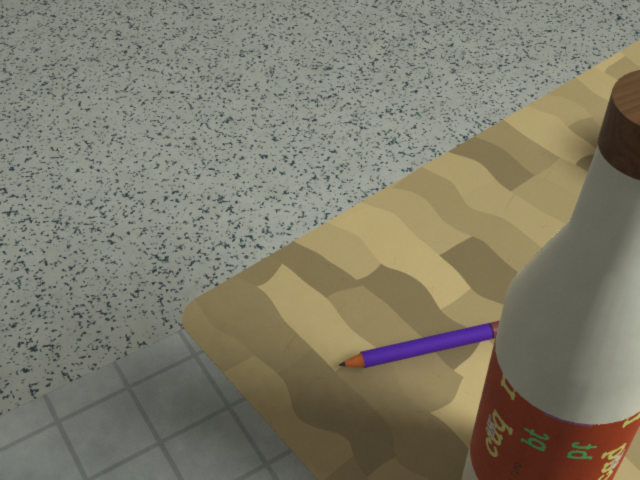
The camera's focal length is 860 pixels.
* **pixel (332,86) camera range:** 1.931 m
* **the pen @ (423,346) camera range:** 0.453 m
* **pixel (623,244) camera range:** 0.254 m
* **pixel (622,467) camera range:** 0.413 m
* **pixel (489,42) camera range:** 2.050 m
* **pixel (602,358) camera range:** 0.276 m
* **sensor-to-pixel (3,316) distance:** 1.478 m
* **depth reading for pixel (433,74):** 1.961 m
